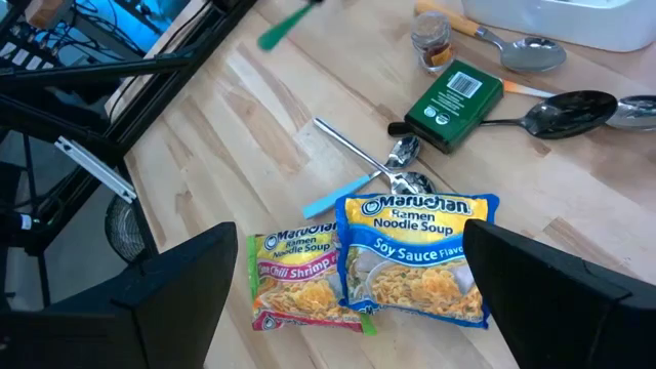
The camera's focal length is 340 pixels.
The green box at x=463, y=95 is approximately 8 centimeters in width.
For the spice jar at x=432, y=27 versus the blue soy ramen pack at x=402, y=264, the deeper object is the spice jar.
